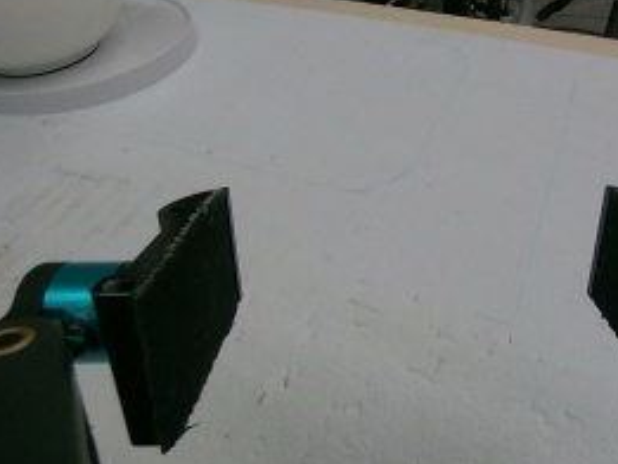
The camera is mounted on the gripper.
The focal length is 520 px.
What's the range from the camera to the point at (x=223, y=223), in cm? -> 11.3 centimetres
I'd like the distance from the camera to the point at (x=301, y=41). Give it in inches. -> 15.5 inches
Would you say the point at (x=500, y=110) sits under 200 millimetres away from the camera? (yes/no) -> no
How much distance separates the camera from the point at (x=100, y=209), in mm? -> 276 millimetres
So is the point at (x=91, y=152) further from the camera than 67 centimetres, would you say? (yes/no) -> no
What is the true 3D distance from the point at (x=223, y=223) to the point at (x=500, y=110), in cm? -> 24.6 centimetres
